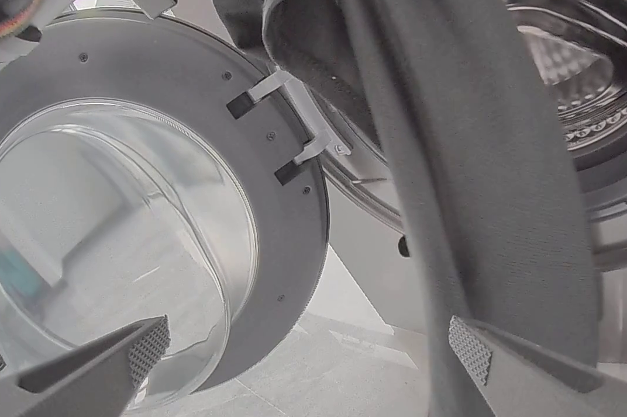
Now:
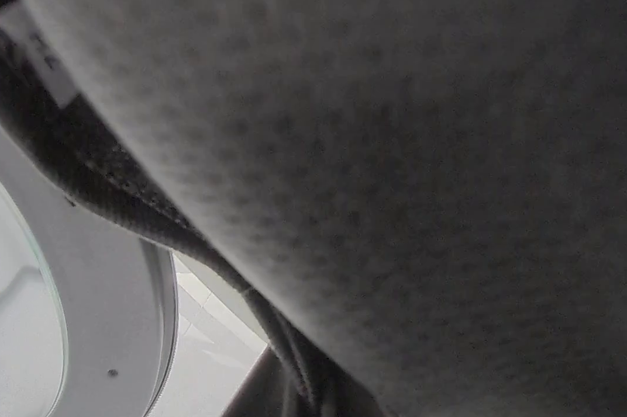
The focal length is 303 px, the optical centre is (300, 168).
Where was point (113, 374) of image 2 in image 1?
[281, 298]
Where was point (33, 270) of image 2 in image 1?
[246, 227]
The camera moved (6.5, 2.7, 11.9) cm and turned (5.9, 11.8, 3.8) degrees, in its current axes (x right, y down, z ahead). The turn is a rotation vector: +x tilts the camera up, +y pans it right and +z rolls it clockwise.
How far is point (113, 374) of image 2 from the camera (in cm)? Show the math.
Match in image 1: (281, 298)
Lens distortion: too large to triangulate
Estimated depth ≈ 17.7 cm
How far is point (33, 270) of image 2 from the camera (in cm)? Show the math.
Match in image 1: (246, 227)
Lens distortion: too large to triangulate
Estimated depth ≈ 14.8 cm
